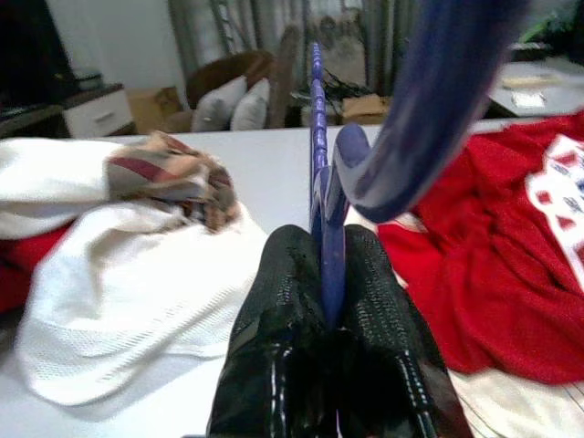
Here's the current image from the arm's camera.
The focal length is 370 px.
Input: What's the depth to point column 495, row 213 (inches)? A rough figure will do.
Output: It's about 12in away.
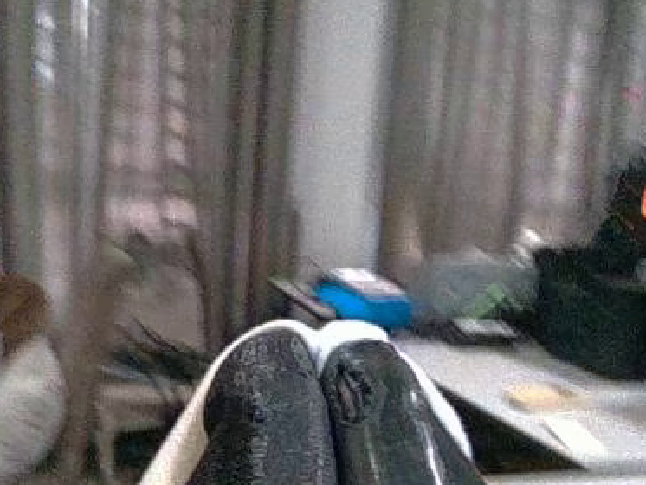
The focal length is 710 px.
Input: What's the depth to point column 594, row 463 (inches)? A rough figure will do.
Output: It's about 35in away.
